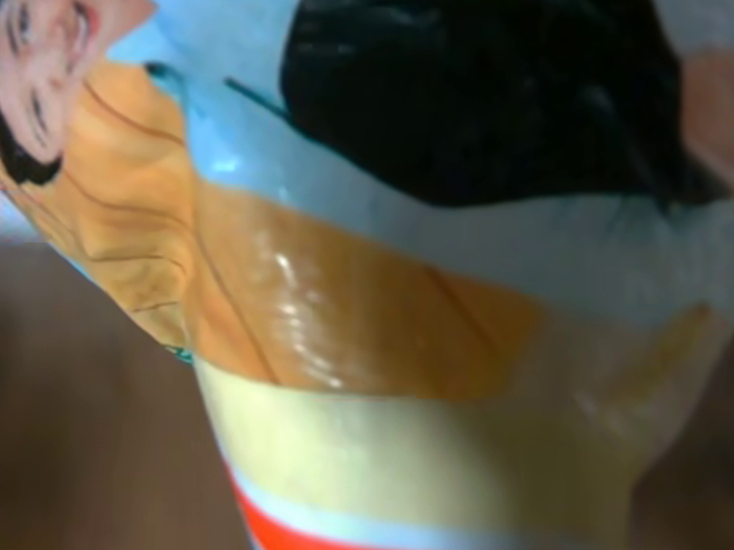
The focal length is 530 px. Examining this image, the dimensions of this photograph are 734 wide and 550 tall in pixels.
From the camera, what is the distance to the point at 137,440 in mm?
365

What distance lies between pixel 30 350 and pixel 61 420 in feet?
0.290

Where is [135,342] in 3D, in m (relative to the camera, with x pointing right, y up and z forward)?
(-0.174, -0.051, 0.417)

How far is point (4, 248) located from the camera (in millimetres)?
550

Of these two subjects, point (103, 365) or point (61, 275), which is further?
point (61, 275)

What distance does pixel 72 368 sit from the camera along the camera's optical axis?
0.423 m

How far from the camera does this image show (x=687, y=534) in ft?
0.756

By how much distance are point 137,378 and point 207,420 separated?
0.076 metres

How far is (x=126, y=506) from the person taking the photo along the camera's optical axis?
0.339m

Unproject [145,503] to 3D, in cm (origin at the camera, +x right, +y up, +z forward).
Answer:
(-13.5, -14.1, 33.6)

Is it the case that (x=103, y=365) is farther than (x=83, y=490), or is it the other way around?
(x=103, y=365)

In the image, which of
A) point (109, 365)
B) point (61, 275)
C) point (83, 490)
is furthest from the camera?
point (61, 275)

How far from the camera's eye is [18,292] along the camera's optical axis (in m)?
0.501

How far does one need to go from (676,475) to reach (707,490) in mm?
14

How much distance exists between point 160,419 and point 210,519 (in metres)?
0.085

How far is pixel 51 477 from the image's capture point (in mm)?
372

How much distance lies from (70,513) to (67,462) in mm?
37

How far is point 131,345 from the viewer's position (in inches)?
16.43

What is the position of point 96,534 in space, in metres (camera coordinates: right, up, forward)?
(-0.164, -0.158, 0.335)

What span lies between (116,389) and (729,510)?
38.7 cm

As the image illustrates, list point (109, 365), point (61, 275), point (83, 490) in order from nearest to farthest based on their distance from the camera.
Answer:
point (83, 490) → point (109, 365) → point (61, 275)

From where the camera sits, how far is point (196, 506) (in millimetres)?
323
